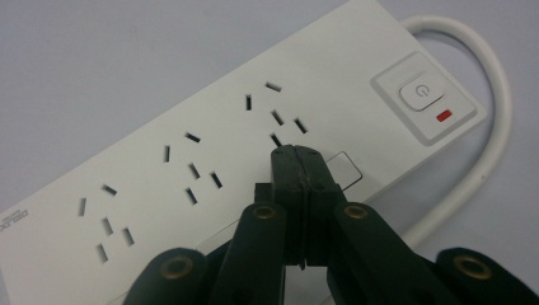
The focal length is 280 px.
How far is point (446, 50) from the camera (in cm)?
15.5
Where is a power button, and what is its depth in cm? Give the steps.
Location: (421, 92)
Endpoints: (415, 79), (432, 103)
Span in the image = √((432 - 415)² + (103 - 79)²) = 29 px
Actual span ≈ 1.3 cm
Distance = focal length · actual span / span in the image = 280 · 1.3 / 29 = 12.6 cm
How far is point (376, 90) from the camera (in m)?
0.126
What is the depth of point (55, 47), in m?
0.185
